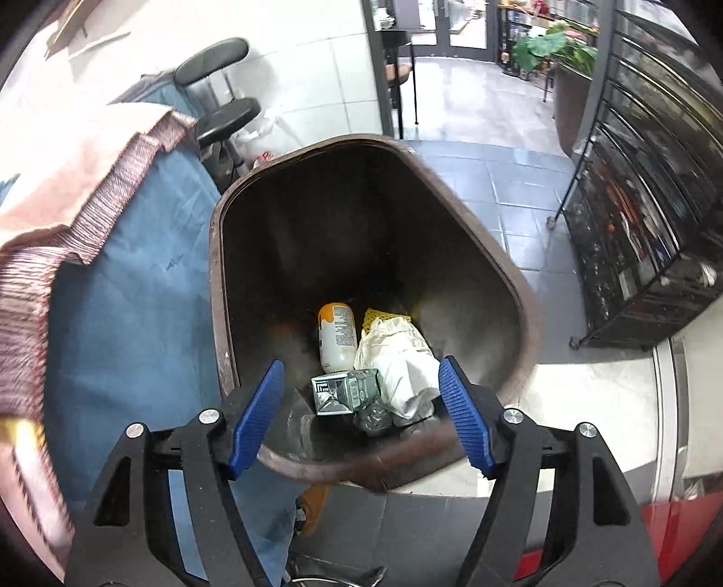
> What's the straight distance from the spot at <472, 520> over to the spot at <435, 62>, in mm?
4050 millimetres
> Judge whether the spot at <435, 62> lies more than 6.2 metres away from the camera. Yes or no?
No
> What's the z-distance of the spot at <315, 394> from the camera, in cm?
29.6 centimetres
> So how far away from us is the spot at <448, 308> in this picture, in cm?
29.4 centimetres
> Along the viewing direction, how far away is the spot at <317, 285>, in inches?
17.8 inches
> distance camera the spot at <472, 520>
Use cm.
44.1 centimetres
